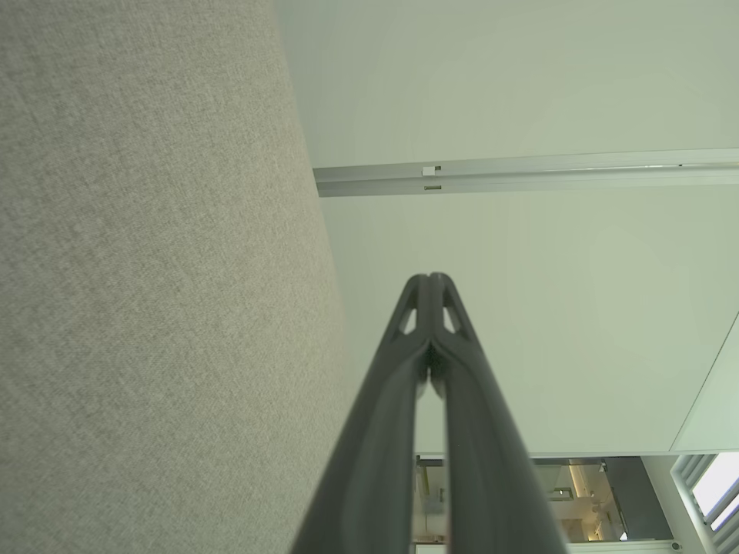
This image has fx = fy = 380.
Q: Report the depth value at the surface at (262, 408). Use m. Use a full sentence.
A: As far as I can tell, the surface at (262, 408) is 0.293 meters from the camera.
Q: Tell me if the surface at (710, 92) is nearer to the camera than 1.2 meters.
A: Yep
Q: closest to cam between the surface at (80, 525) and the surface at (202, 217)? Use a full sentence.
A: Of the surface at (80, 525) and the surface at (202, 217), the lower depth value goes to the surface at (80, 525).
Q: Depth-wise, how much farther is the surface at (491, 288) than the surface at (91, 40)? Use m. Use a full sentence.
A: From the viewpoint, the surface at (491, 288) is farther than the surface at (91, 40) by approximately 0.699 meters.
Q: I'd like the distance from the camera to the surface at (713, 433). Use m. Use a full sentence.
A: The scene depth at the surface at (713, 433) is 0.969 meters.
